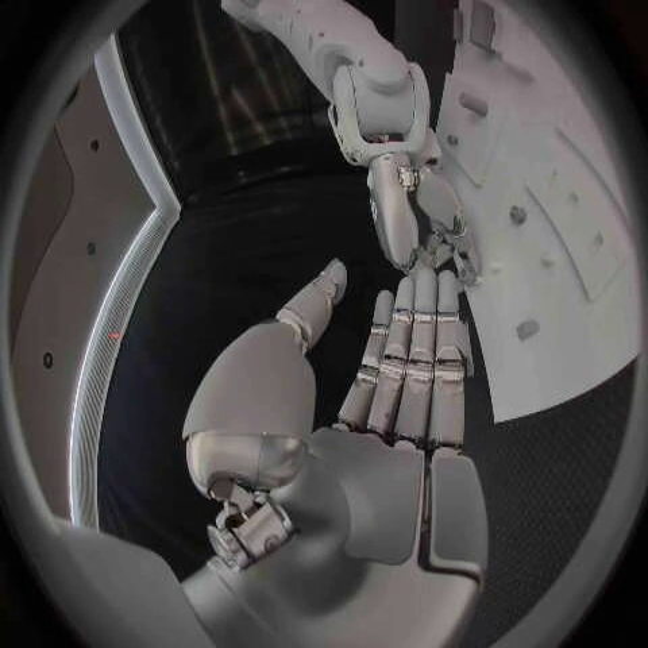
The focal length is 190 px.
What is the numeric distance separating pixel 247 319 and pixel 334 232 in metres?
0.566

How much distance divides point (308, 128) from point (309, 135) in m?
0.041

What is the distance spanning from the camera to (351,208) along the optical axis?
40.03 inches

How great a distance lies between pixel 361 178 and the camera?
3.827 feet

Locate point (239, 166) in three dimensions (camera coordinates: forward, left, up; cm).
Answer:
(113.4, 68.2, 98.8)

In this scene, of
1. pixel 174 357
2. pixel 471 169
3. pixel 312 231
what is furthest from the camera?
pixel 312 231

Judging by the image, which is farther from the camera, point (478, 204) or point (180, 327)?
point (180, 327)

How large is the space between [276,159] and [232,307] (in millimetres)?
982

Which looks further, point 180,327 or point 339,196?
point 339,196

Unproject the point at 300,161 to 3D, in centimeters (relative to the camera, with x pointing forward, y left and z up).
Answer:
(113.7, 19.3, 96.1)

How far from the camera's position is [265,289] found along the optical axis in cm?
80.7

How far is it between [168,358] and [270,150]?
126.6cm

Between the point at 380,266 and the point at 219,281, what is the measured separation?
820mm

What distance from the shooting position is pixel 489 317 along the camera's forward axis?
7.49 inches

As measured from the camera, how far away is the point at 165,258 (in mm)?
1017

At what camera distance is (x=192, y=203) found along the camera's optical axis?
126.0cm

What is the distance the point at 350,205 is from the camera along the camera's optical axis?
3.373 ft

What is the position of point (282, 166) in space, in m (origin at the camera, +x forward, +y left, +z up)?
(1.162, 0.330, 0.951)

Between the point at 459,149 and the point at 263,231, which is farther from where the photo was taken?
the point at 263,231

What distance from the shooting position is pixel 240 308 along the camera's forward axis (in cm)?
77.4

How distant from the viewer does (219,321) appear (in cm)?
75.5

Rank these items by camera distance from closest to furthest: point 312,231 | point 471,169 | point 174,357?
point 471,169 → point 174,357 → point 312,231

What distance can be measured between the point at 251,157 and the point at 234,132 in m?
0.207
